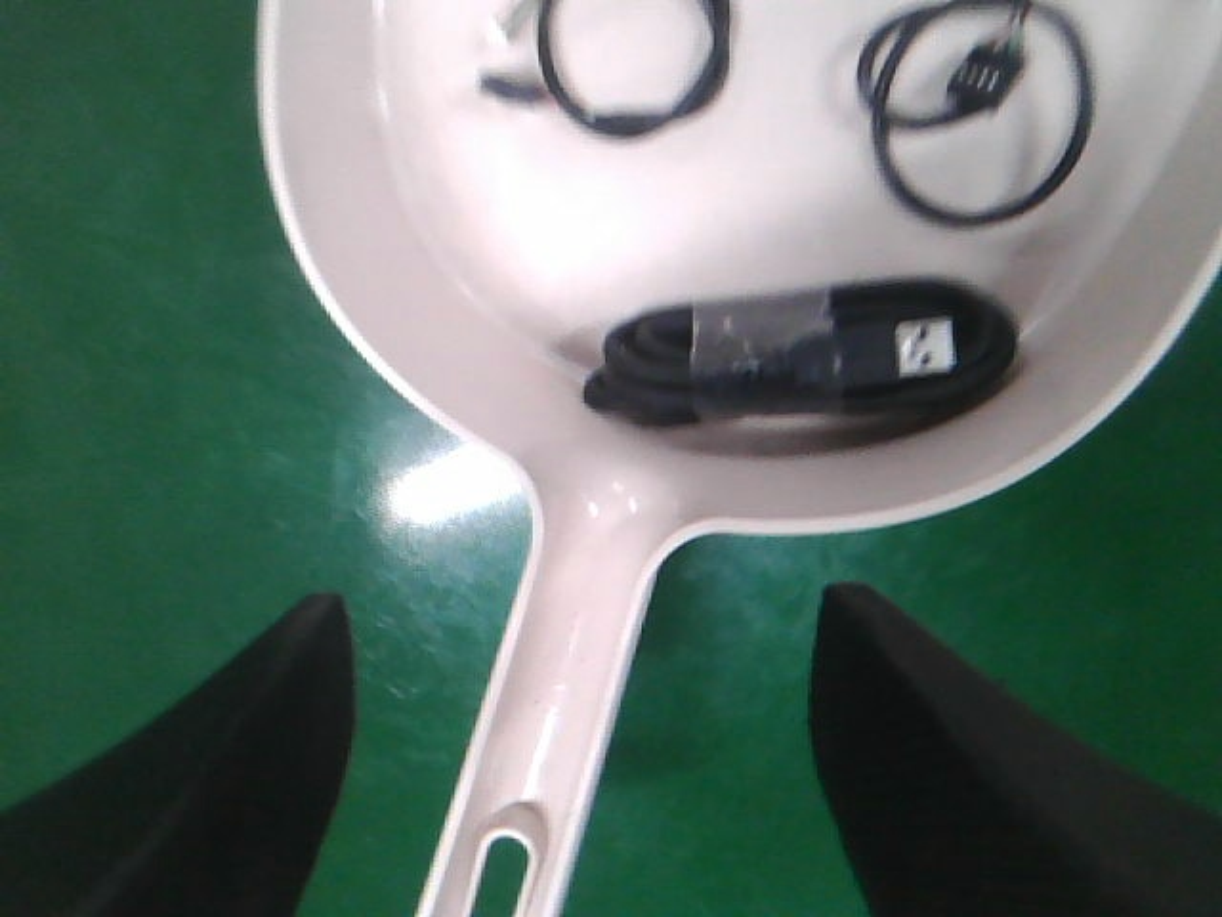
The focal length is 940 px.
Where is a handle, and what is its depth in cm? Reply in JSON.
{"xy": [531, 765], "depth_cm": 21.9}
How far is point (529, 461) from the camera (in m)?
0.23
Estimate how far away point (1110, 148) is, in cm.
23.7
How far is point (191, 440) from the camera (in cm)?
31.2
